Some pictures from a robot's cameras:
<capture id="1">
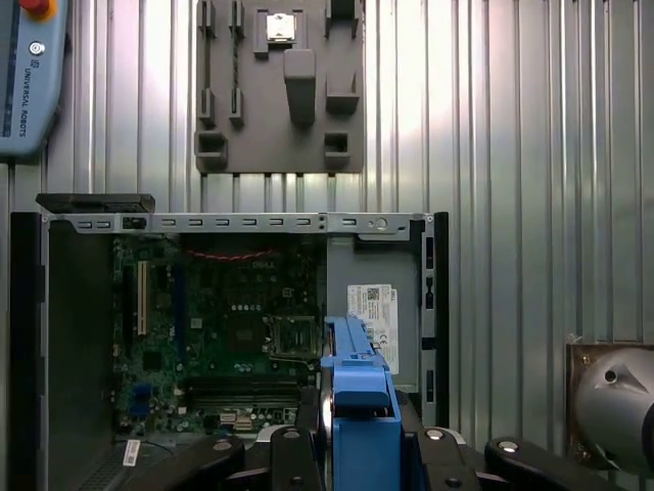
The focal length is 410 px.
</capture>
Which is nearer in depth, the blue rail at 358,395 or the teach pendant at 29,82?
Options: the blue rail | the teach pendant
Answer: the blue rail
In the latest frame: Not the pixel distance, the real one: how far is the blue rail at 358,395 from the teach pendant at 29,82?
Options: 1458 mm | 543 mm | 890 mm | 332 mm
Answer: 543 mm
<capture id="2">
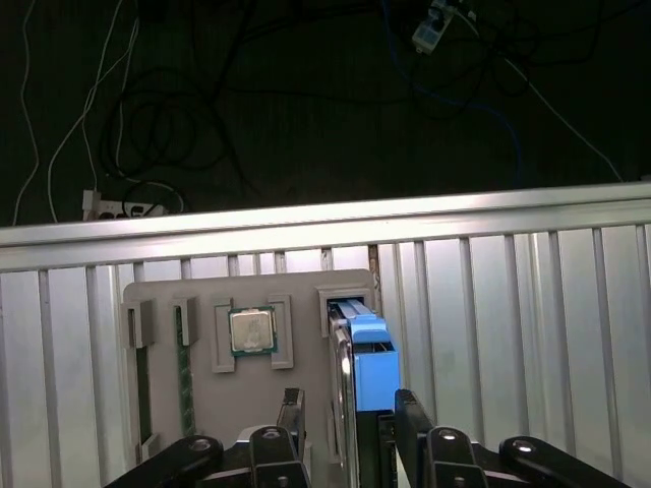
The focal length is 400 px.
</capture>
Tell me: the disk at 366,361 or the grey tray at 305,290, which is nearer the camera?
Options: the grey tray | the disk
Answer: the disk
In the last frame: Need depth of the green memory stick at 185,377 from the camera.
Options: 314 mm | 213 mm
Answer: 314 mm
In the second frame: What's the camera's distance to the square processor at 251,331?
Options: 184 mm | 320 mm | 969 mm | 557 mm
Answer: 320 mm
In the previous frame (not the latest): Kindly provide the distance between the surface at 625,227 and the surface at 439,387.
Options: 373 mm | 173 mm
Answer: 373 mm
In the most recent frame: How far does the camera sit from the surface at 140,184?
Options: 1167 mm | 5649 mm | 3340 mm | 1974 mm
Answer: 1167 mm
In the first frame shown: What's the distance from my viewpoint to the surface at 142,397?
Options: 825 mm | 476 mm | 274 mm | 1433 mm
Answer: 476 mm
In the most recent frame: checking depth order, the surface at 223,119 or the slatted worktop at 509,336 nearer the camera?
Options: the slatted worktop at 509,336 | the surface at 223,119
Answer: the slatted worktop at 509,336
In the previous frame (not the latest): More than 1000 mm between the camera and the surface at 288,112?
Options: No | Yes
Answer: No
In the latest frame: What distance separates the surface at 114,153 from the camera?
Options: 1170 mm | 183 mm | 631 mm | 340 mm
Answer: 1170 mm
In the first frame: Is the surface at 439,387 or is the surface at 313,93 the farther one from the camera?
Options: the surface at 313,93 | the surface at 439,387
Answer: the surface at 313,93
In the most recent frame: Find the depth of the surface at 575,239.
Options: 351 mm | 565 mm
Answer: 351 mm
